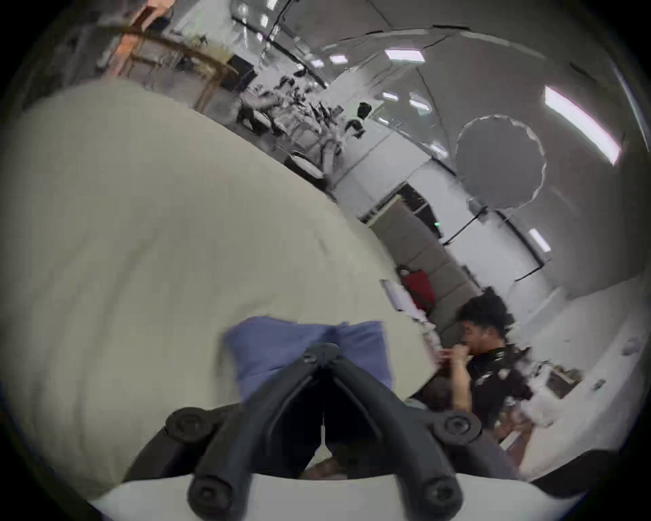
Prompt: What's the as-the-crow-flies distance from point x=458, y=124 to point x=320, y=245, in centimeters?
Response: 832.5 centimeters or so.

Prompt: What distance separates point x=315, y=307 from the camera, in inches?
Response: Its depth is about 15.3 inches.

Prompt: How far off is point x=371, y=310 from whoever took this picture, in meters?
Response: Roughly 0.571 meters from the viewpoint.

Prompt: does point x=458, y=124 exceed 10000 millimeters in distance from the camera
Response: No.

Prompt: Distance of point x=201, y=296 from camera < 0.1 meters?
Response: No.

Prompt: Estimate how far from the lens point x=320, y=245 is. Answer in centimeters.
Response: 61.8 centimeters or so.

